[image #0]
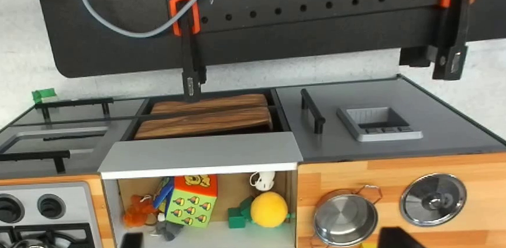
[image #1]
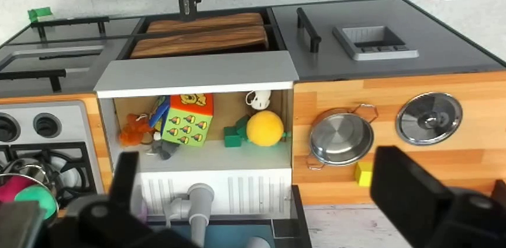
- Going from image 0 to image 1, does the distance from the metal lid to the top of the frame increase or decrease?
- decrease
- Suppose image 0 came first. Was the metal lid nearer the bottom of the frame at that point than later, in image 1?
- yes
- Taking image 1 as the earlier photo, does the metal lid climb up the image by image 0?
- no
